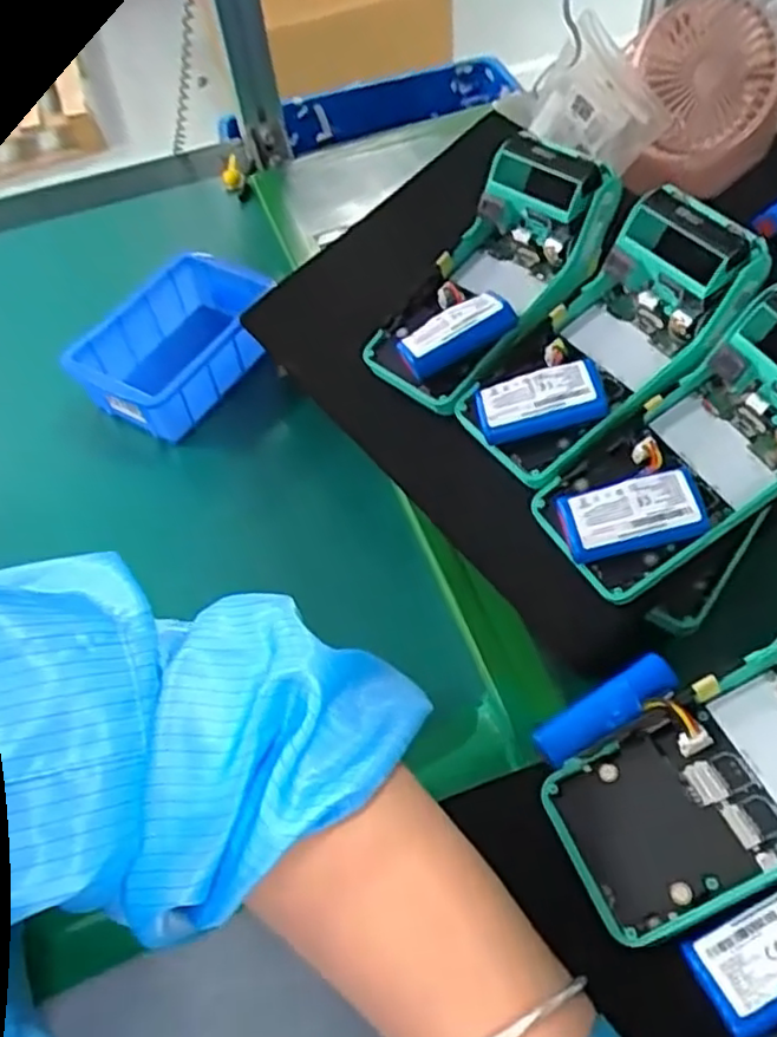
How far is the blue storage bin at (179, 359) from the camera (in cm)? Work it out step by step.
Endpoints: (112, 416), (257, 272)
Physical span ≈ 15.4 cm
Span in pixels = sqrt((257 - 112)^2 + (416 - 272)^2) = 204 px
Focal length ≈ 780 px
Depth = focal length * physical span / span in pixels = 780 * 15.4 / 204 = 58.9 cm
